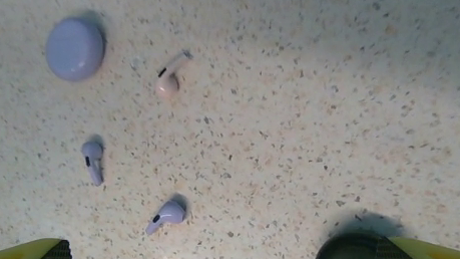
Q1. Based on the image, should the gripper go left or right to approach the lilac earbud at pixel x=171, y=212?
A1. left

Q2. Ignoring left and right, is the lilac earbud at pixel x=171, y=212 up or down from the pale earbud at pixel x=167, y=84 in the picture?
A2. down

Q3. Which sideways move, left or right, gets the gripper away from the pale earbud at pixel x=167, y=84?
A3. right

